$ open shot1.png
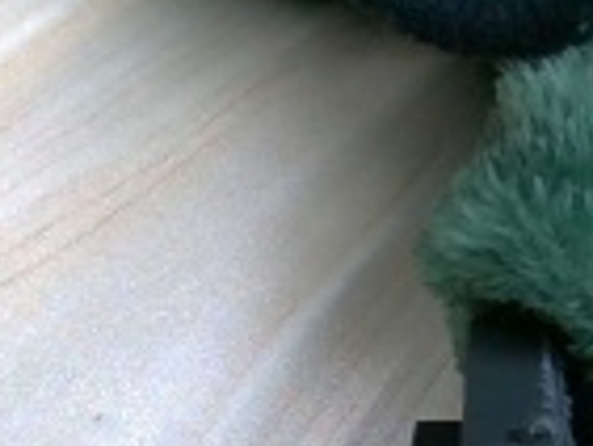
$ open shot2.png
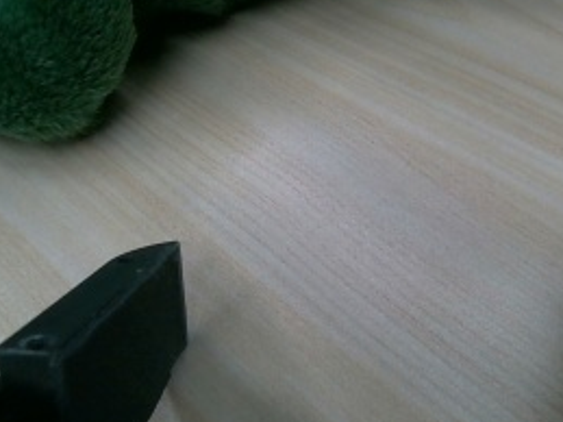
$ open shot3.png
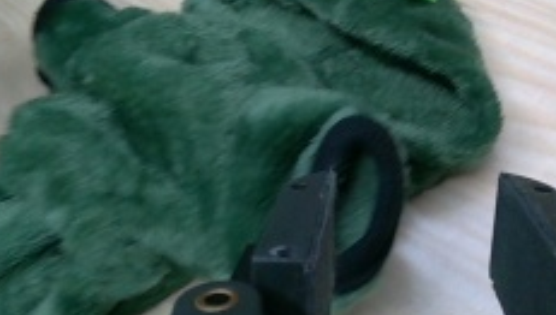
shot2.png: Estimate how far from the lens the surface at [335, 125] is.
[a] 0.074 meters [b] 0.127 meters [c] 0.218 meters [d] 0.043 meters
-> b
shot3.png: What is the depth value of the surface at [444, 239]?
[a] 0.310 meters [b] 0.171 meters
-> b
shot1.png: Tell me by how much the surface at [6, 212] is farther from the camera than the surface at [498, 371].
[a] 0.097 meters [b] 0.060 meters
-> b
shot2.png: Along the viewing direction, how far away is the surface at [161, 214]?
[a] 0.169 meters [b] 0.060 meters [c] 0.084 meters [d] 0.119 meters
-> d
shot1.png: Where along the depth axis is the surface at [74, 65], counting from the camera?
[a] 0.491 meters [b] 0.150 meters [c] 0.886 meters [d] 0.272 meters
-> b
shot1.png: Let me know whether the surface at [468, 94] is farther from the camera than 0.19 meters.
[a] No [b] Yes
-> a
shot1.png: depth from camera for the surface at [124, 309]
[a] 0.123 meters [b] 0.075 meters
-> a
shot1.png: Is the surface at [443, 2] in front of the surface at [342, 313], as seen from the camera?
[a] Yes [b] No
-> a
